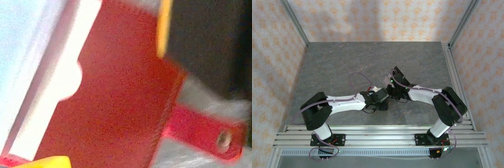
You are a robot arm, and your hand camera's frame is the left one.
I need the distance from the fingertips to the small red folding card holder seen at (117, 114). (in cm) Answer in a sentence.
The straight-line distance between the gripper tips and the small red folding card holder seen at (117, 114) is 7.0 cm.

